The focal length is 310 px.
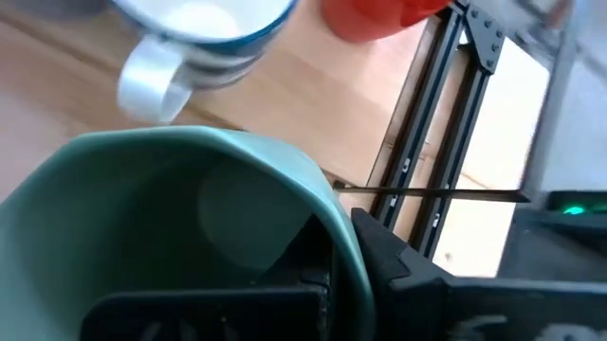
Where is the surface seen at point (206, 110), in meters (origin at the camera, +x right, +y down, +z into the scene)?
(-0.071, -0.043, 0.213)

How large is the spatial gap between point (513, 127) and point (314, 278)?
414 millimetres

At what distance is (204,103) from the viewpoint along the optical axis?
0.699ft

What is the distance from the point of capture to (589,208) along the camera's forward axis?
4.797 feet

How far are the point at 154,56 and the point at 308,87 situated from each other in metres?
0.139

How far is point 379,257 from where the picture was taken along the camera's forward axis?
70mm

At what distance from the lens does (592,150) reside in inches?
70.76

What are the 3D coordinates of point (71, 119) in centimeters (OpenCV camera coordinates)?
(-17.4, -3.8, 22.3)

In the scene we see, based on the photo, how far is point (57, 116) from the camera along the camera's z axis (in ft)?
0.723

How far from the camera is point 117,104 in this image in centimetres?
23.4

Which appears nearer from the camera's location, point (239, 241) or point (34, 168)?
point (239, 241)

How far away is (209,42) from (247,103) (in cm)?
10.6

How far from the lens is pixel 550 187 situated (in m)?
1.654

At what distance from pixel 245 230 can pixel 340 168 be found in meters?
0.122

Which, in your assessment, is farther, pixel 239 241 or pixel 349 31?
pixel 349 31

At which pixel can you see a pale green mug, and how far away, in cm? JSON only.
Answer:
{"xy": [172, 218], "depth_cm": 13.0}

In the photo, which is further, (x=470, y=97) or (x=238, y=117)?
(x=470, y=97)

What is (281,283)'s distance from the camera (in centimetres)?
5.9
